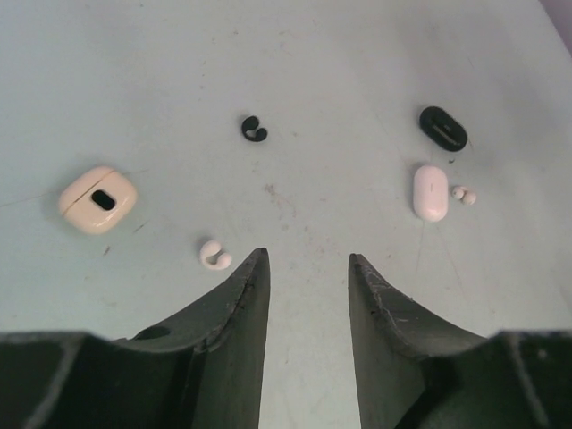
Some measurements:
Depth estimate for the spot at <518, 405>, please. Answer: 3.2 centimeters
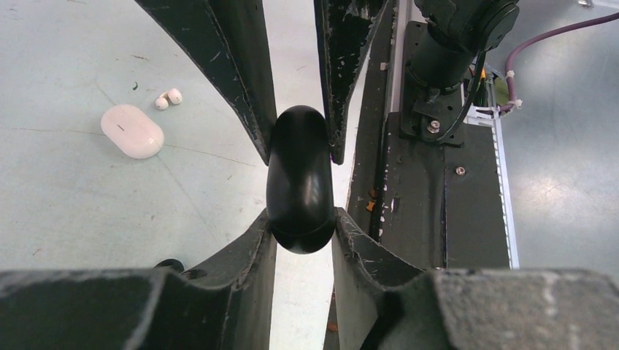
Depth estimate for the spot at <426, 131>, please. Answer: 33.3 centimeters
